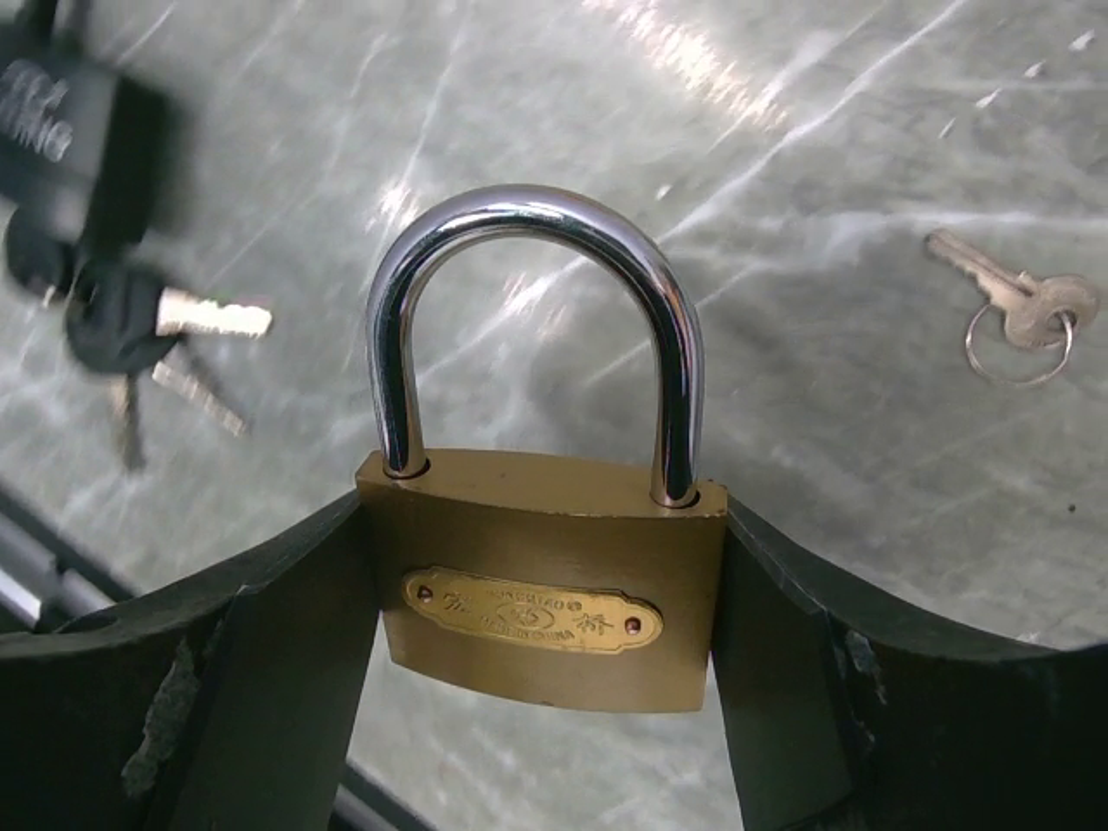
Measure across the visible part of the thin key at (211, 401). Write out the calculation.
Physical size ~ 3.8 cm
Opposite edges: (156, 365), (247, 426)
Apparent size = sqrt((247 - 156)**2 + (426 - 365)**2) = 110 px
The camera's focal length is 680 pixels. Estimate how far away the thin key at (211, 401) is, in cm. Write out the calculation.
Distance = focal length * physical size / apparent size = 680 * 3.8 / 110 = 23.5 cm
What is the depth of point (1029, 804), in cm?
4.3
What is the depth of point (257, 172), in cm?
20.3
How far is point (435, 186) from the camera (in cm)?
19.1
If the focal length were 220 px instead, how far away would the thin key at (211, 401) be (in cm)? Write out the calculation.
Distance = focal length * physical size / apparent size = 220 * 3.8 / 110 = 7.6 cm
